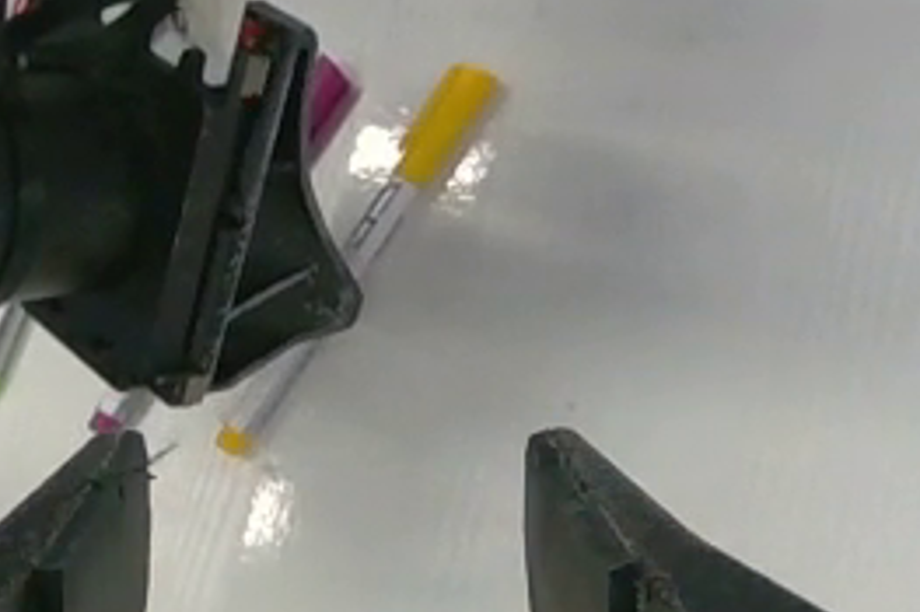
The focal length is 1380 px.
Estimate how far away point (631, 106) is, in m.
0.407
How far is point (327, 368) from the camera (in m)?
0.424
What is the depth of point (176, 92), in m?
0.307
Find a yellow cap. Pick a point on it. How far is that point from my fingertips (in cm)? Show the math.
Where the fingertips would meet: pixel (334, 458), depth ≈ 15.0 cm
Yellow cap: pixel (466, 92), depth ≈ 42.0 cm
Forward = object depth − fingertip depth = 42.0 − 15.0 = 27.0 cm
Right of the fingertips ≈ 3.8 cm
Down from the fingertips ≈ -8.3 cm
Total distance = √(forward² + right² + down²) = √(27.0² + 3.8² + (-8.3)²) = 28.5 cm
